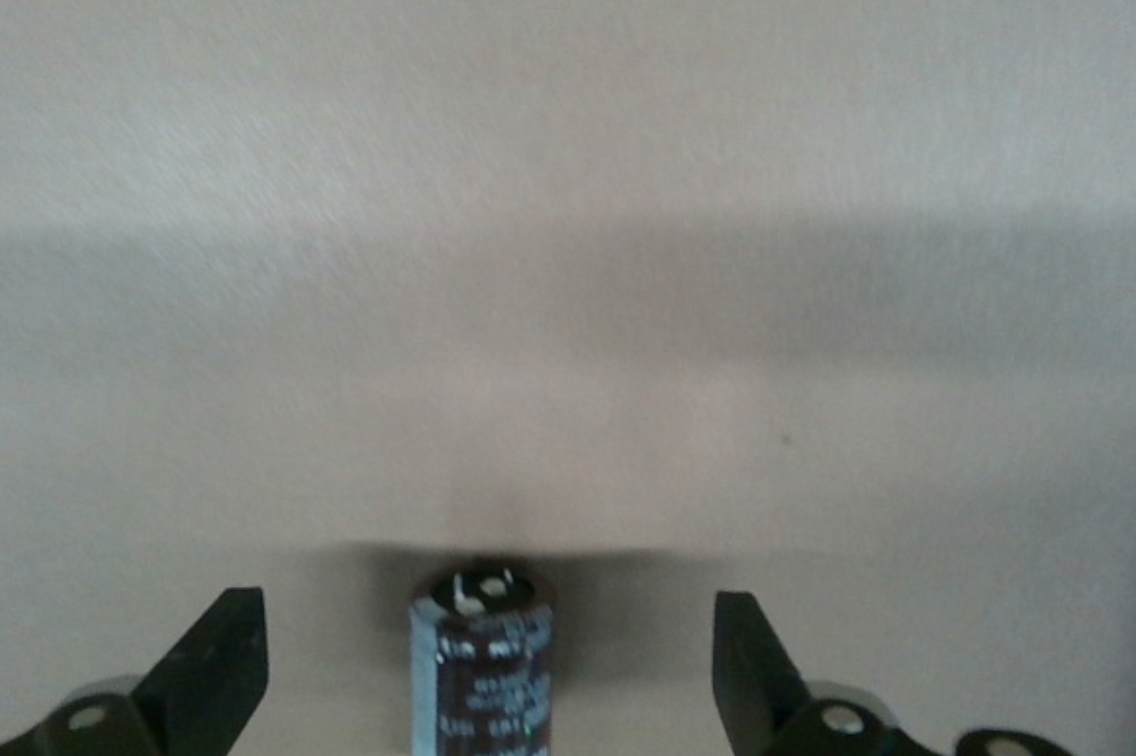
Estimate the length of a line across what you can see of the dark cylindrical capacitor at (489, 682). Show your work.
True size: about 2.8 cm
Edges: (412, 682), (551, 682)
Apparent size = 551 - 412 = 139 px
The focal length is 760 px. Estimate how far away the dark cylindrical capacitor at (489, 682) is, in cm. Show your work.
Depth = focal length * true size / apparent size = 760 * 2.8 / 139 = 15.3 cm
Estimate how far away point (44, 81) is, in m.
0.16
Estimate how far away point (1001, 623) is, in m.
0.17
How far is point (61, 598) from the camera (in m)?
0.18
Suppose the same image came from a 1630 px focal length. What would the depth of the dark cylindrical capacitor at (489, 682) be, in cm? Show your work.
Depth = focal length * true size / apparent size = 1630 * 2.8 / 139 = 32.8 cm
